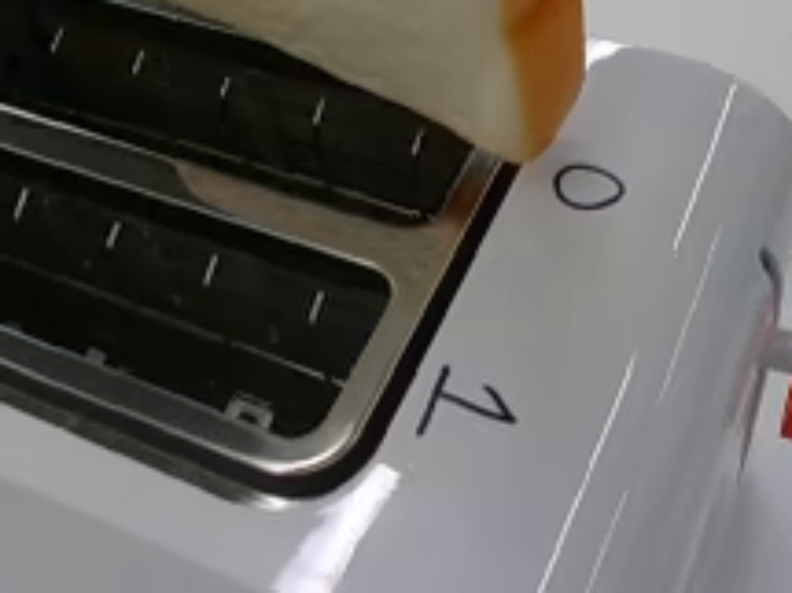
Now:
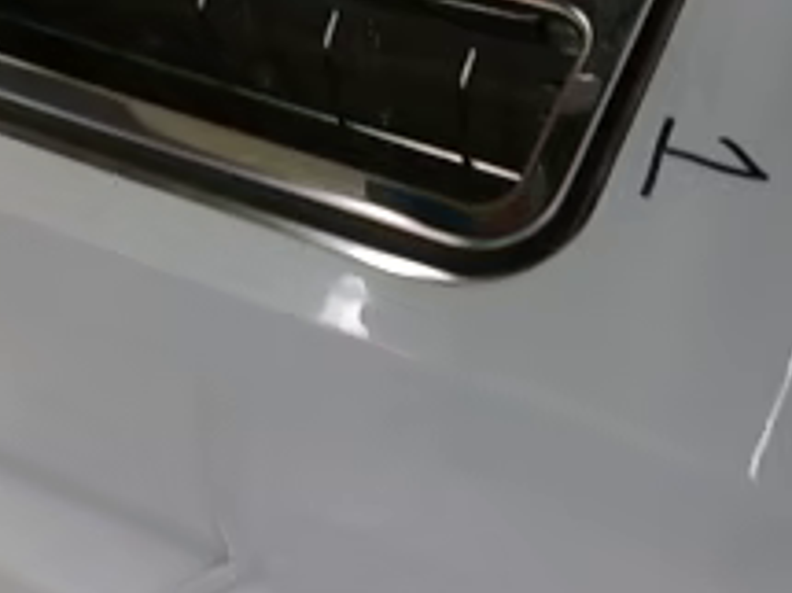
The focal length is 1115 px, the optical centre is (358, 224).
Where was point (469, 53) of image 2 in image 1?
[317, 295]
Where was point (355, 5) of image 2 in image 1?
[233, 251]
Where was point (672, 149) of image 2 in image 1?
[445, 393]
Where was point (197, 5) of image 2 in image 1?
[106, 246]
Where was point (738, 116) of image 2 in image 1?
[501, 364]
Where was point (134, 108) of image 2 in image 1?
[40, 348]
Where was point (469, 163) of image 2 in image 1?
[332, 375]
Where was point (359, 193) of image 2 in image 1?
[205, 426]
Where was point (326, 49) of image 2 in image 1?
[205, 287]
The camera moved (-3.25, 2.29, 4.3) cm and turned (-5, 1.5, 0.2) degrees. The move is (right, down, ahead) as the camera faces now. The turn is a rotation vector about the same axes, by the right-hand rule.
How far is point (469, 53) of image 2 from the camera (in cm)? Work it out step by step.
Match in image 1: (317, 295)
Lens distortion: small
Corrected for the turn = (317, 295) rotated by (5, -1.5, -0.2) degrees = (288, 198)
Disparity in x = 288 - 469 = -181 px
Pixels from centre = 288 - 358 = -70 px
Depth = (focal length · move right - pixels from centre · move ahead) / disparity = (1115 · (-3.25) - (-70) · 4.3) / (-181) = (-3623.75 - (-301)) / (-181) = -3322.75 / (-181) = 18.4 cm
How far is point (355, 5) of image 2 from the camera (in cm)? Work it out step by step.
Match in image 1: (233, 251)
Lens distortion: small
Corrected for the turn = (233, 251) rotated by (5, -1.5, -0.2) degrees = (203, 154)
Disparity in x = 203 - 355 = -152 px
Pixels from centre = 203 - 358 = -155 px
Depth = (focal length · move right - pixels from centre · move ahead) / disparity = (1115 · (-3.25) - (-155) · 4.3) / (-152) = (-3623.75 - (-666.5)) / (-152) = -2957.25 / (-152) = 19.5 cm
